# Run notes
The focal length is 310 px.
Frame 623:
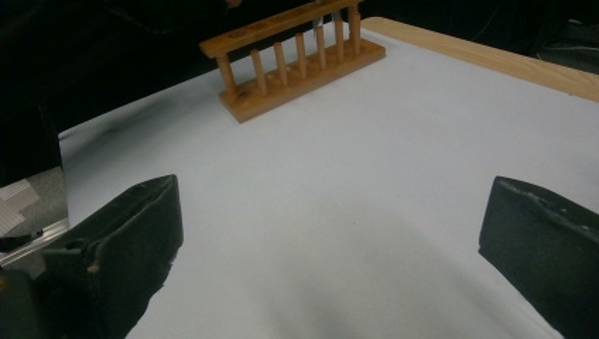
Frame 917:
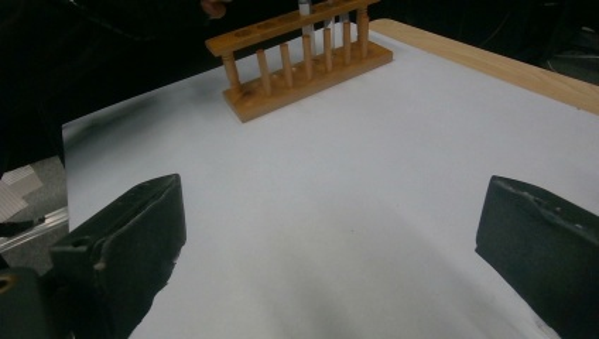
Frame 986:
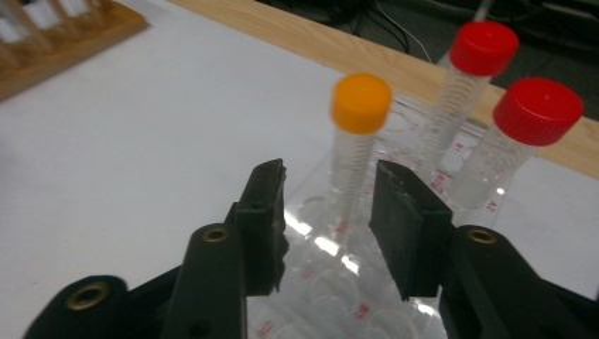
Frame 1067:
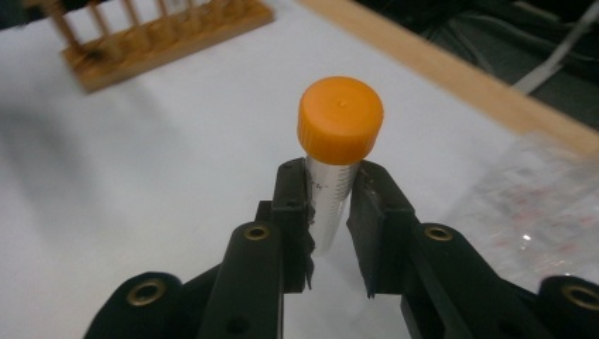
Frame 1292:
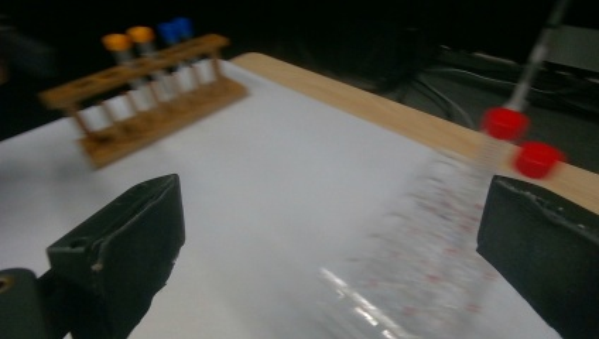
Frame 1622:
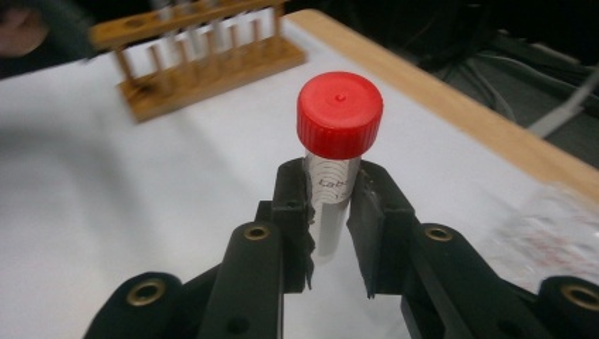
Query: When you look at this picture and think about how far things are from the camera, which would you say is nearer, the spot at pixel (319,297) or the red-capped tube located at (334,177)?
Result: the red-capped tube located at (334,177)
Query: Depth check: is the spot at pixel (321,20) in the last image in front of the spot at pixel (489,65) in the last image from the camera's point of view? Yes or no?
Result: yes
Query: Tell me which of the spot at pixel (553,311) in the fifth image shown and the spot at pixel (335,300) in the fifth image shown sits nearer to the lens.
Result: the spot at pixel (553,311) in the fifth image shown
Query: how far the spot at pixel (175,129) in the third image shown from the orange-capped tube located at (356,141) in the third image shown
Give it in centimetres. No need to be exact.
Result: 20 cm
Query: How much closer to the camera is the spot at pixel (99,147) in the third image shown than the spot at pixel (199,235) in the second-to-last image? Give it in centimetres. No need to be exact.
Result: 4 cm
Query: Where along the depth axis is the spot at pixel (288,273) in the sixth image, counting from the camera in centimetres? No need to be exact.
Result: 8 cm
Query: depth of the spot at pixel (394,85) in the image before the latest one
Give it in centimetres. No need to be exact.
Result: 172 cm
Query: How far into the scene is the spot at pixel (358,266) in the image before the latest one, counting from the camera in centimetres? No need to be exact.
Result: 26 cm
